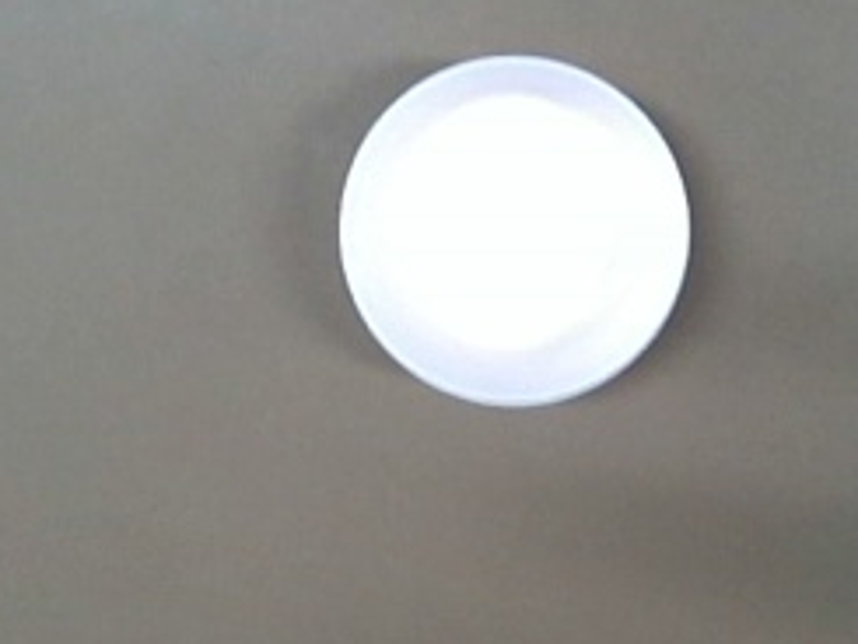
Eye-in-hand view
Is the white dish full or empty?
empty
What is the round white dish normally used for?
holding or serving food
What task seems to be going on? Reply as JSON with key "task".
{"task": "unclear, no action is visible"}
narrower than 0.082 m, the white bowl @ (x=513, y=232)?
No
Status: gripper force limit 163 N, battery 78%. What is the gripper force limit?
The gripper force limit is 163 N.
